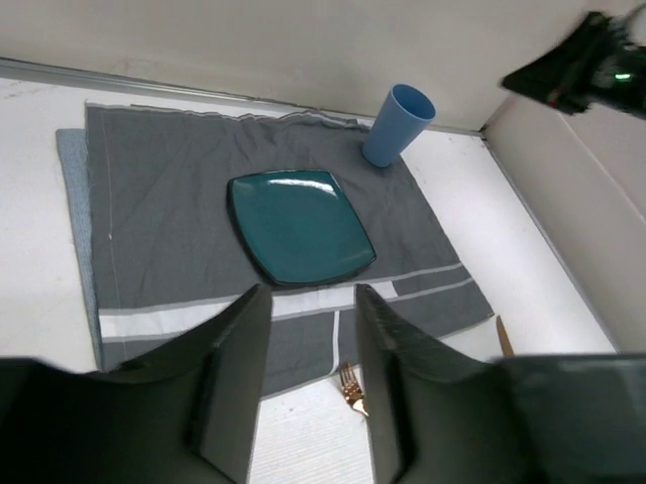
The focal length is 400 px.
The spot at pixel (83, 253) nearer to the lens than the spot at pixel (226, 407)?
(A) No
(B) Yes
A
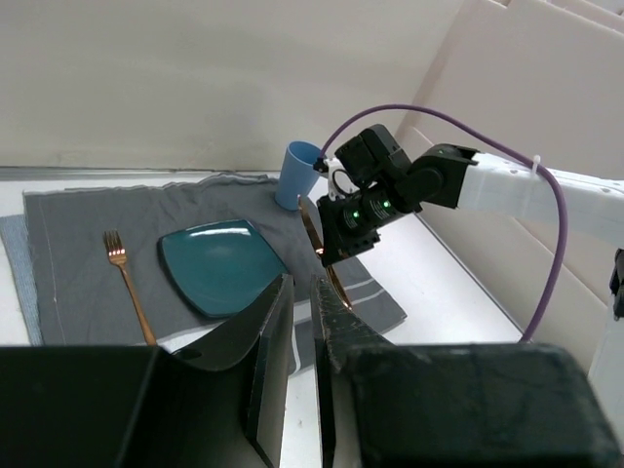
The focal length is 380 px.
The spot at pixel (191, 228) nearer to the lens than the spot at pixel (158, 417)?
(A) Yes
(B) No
B
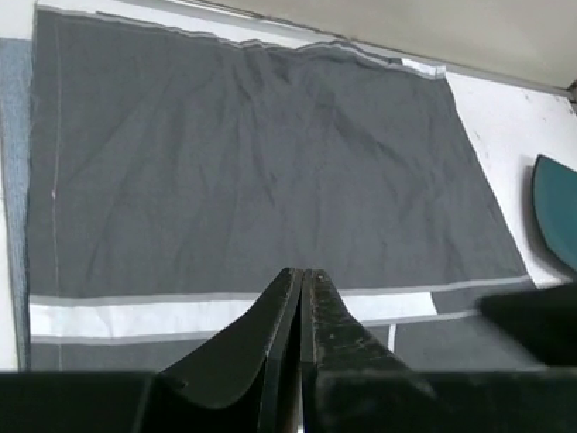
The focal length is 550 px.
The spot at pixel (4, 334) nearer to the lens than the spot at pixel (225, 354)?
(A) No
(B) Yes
A
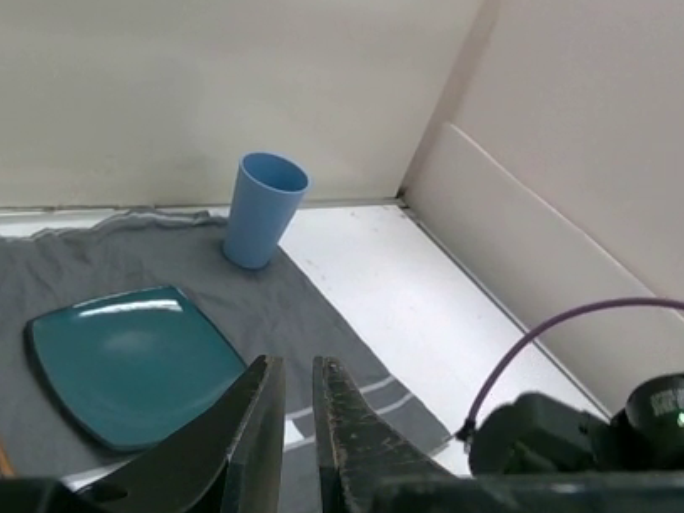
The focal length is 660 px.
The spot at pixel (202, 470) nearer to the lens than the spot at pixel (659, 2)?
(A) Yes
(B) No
A
